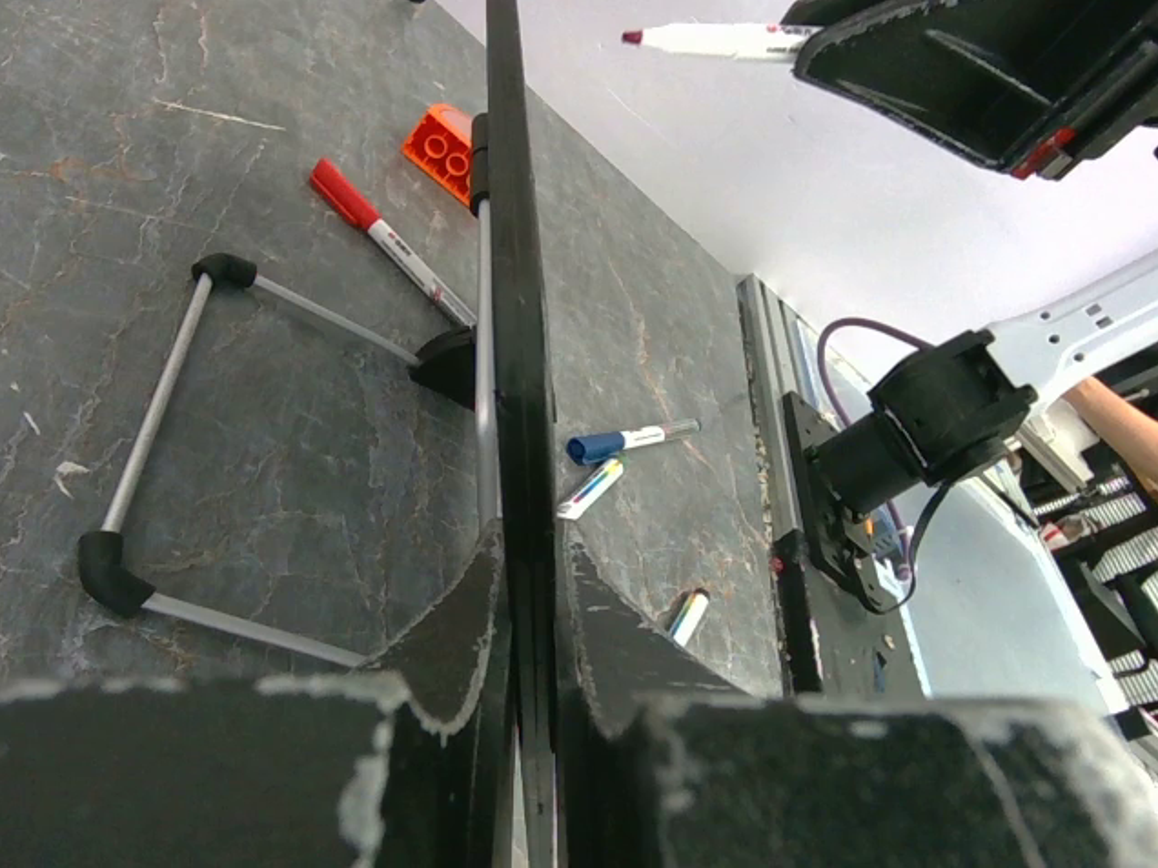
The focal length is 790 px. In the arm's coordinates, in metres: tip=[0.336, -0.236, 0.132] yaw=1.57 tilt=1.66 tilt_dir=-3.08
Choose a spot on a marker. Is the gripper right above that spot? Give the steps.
Marker: pixel (328, 181)
Spot straight below the gripper: (270, 760)
Gap right in the image ~ -0.045 m (measured parallel to the ground, though from here the point appears right of the landing spot)
Gap up in the image ~ 0.274 m
Image right, in the arm's axes = (cos(yaw), sin(yaw)) = (cos(1.57), sin(1.57)) = (0.001, 1.000)
Image up, in the arm's axes = (-sin(yaw), cos(yaw)) = (-1.000, 0.001)
Move = gap right * image right + gap up * image up = -0.045 * (0.001, 1.000) + 0.274 * (-1.000, 0.001) = (-0.274, -0.045) m
Target = tip + move = (0.336, -0.236) + (-0.274, -0.045) = (0.062, -0.281) m
Distance to move = sqrt((-0.274)**2 + (-0.045)**2) = 0.278 m
Lined up (within 0.02 m)? 0.278 >= 0.02, so no
